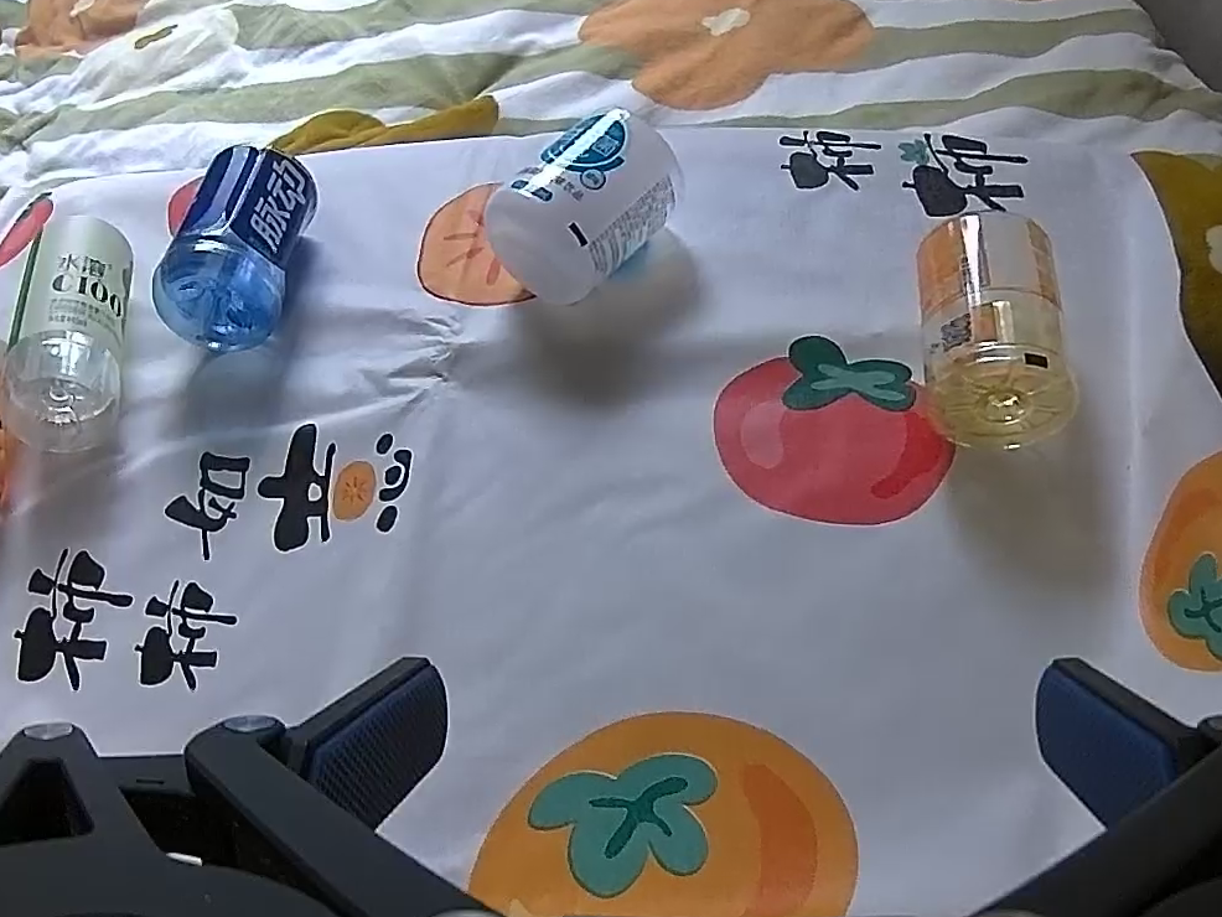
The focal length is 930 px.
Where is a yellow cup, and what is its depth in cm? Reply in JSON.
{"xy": [993, 330], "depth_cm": 32.6}
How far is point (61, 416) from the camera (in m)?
0.36
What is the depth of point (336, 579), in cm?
33.8
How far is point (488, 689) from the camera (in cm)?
31.4
